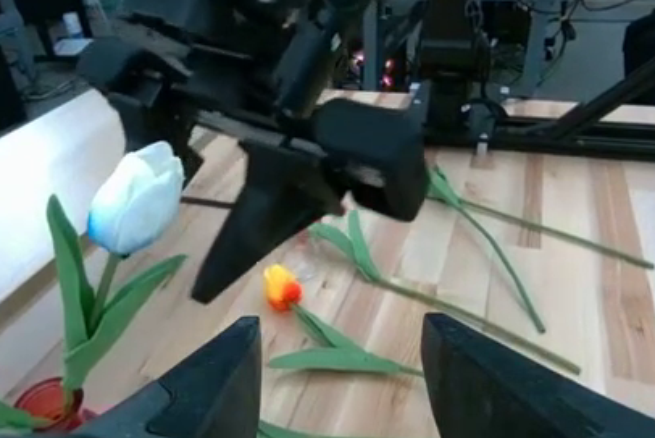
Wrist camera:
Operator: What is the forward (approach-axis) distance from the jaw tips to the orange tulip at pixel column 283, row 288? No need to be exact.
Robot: About 13 inches.
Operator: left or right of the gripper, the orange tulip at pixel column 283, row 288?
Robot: Left.
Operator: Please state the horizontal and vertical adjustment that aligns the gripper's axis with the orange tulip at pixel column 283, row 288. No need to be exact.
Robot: 1 inch to the left / 5 inches down.
